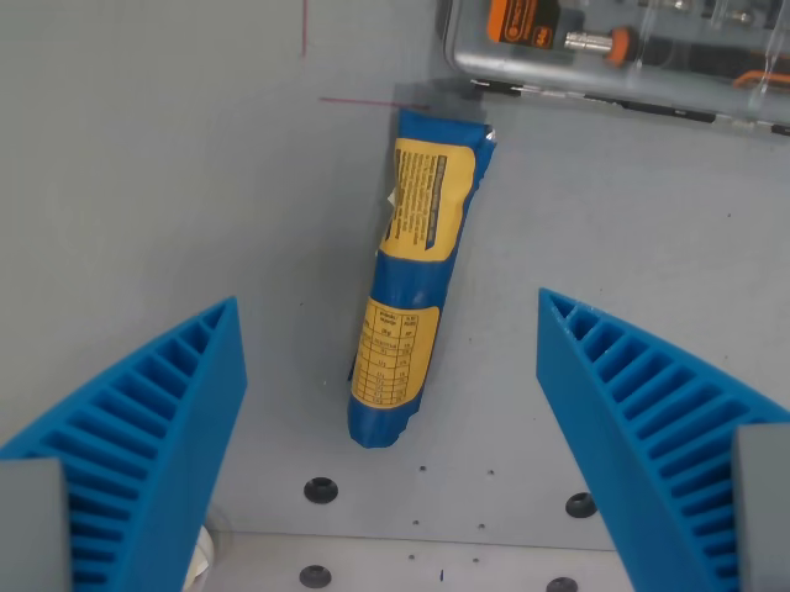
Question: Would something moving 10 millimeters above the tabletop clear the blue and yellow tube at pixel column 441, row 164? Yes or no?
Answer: No.

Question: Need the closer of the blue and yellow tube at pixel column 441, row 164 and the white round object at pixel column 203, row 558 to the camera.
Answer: blue and yellow tube

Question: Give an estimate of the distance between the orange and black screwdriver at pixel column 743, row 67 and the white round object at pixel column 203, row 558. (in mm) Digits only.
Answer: 339

